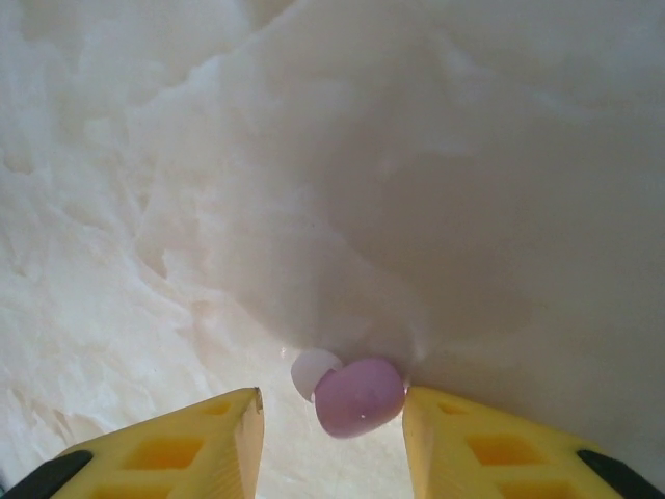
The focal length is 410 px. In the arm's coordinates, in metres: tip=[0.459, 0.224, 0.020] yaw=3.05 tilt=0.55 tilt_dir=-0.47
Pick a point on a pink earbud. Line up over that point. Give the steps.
Pink earbud: at (358, 397)
Going straight down, the gripper lands at: (335, 408)
Gap right in the image ≈ 0.006 m
Gap up in the image ≈ 0.007 m
Image right, in the arm's axes = (cos(yaw), sin(yaw)) = (cos(3.05), sin(3.05)) = (-0.996, 0.091)
Image up, in the arm's axes = (-sin(yaw), cos(yaw)) = (-0.091, -0.996)
Move = gap right * image right + gap up * image up = 0.006 * (-0.996, 0.091) + 0.007 * (-0.091, -0.996) = (-0.007, -0.006) m
Goal = tip + move = (0.459, 0.224) + (-0.007, -0.006) = (0.452, 0.218) m
Distance to move = sqrt((-0.007)^2 + (-0.006)^2) = 0.009 m
Lined up before the move (within 0.02 m)? 0.009 < 0.02, so yes
